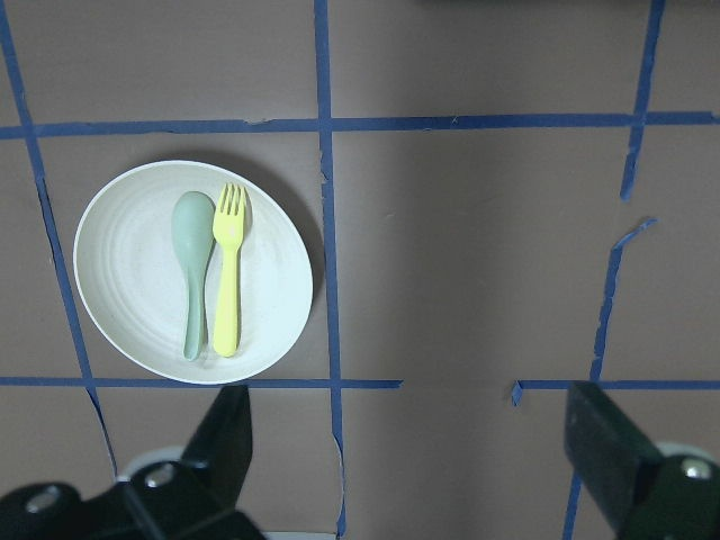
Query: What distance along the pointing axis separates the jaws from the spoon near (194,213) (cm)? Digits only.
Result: 27.8
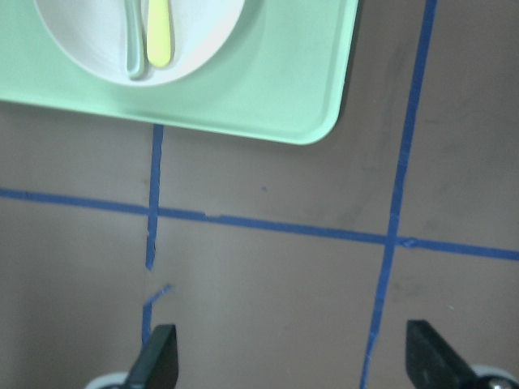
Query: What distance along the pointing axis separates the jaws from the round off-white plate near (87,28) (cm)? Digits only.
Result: 21.1
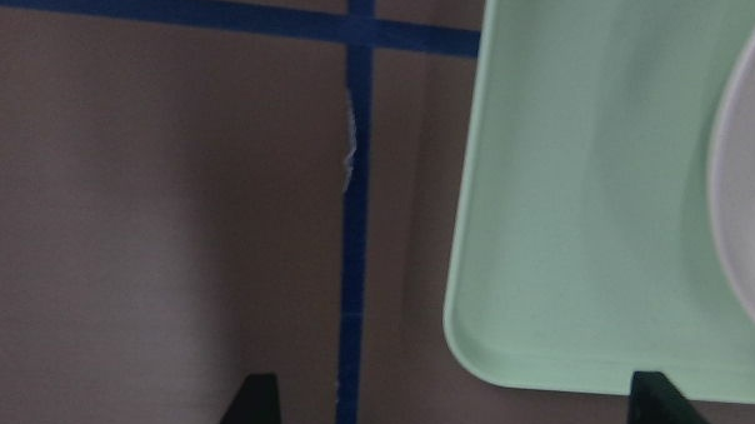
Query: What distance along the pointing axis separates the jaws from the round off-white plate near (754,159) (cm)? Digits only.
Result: 10.1
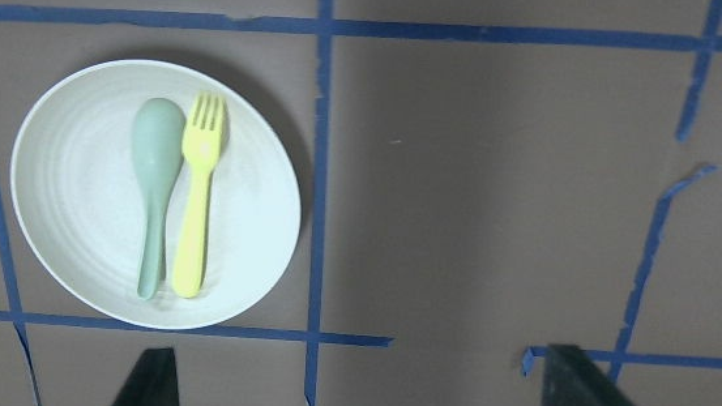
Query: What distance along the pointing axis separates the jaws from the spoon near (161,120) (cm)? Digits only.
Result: 26.2
